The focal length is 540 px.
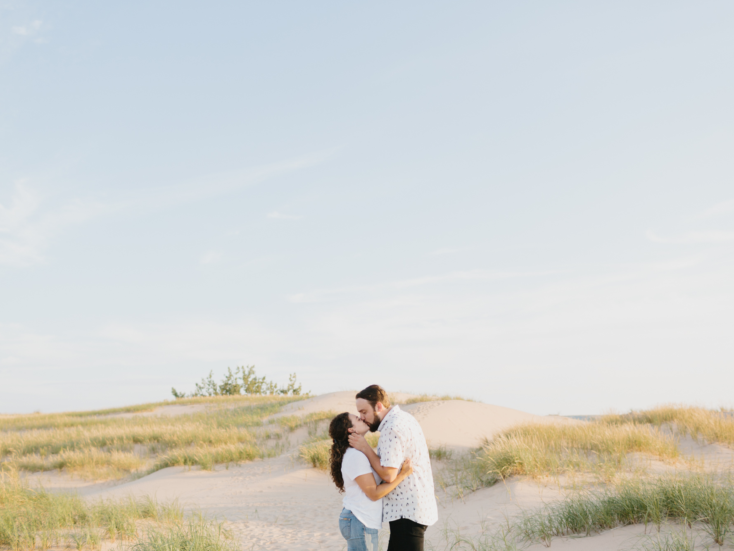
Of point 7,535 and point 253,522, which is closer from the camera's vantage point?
point 7,535

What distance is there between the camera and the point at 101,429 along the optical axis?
73.8ft

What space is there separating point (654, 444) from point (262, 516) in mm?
8597

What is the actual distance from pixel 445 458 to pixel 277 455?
590 cm

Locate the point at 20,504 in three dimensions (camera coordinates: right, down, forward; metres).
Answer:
(-5.67, 3.76, 8.79)

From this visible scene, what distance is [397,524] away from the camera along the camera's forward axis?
4.13 meters

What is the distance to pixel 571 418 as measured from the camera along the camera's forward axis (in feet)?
73.1

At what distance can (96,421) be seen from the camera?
2773cm

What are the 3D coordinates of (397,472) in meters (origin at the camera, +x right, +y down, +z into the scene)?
(0.23, 1.46, 3.97)

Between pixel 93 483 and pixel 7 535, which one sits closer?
pixel 7 535

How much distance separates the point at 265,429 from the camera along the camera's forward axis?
67.6 ft

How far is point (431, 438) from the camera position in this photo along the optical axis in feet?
51.4

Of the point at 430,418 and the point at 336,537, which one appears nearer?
the point at 336,537

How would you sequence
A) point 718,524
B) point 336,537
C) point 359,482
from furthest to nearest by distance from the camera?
point 336,537 > point 718,524 > point 359,482

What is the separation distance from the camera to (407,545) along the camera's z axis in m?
4.13

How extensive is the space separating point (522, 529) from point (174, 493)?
29.8 ft

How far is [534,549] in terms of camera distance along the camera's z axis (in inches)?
247

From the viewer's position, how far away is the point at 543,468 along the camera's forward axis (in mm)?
10107

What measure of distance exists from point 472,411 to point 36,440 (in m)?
16.3

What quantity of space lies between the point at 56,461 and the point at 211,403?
1709 cm

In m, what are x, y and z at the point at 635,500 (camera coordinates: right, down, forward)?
(3.18, 2.67, 6.35)

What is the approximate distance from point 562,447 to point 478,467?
236 cm

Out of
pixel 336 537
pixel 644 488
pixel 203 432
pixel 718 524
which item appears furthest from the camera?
pixel 203 432
